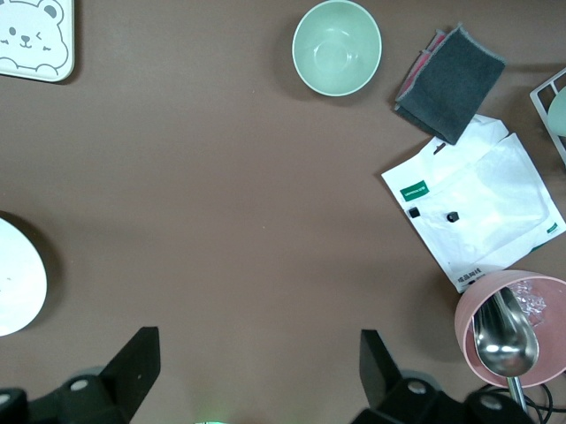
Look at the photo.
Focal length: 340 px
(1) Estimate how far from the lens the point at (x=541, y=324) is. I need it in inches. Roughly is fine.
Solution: about 23in
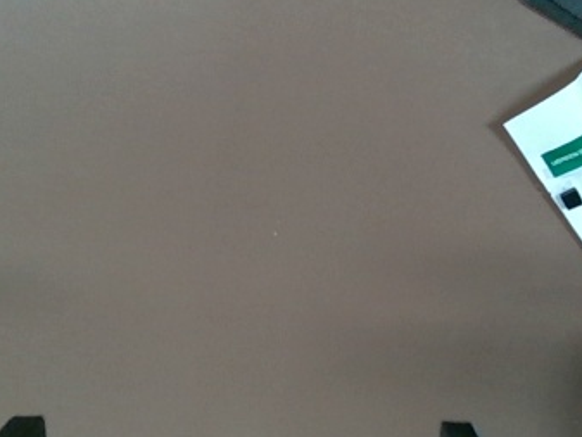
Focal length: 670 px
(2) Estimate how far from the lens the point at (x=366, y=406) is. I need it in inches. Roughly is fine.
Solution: about 24in
